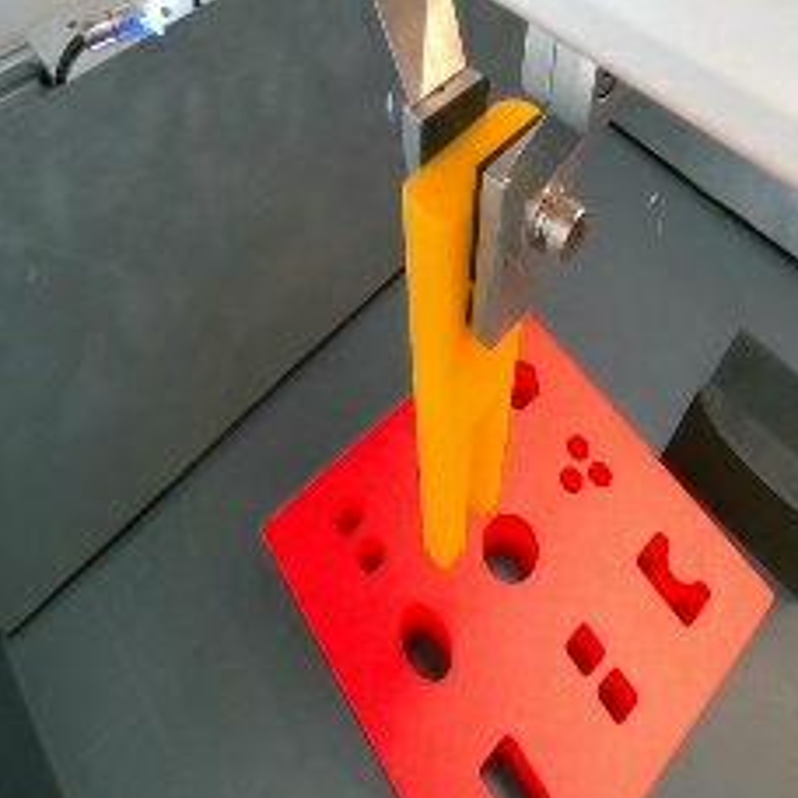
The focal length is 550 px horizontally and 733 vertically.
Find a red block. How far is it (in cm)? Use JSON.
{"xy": [526, 628], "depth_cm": 32.5}
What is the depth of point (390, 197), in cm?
47.8
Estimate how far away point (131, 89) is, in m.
0.363
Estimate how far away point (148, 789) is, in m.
0.329
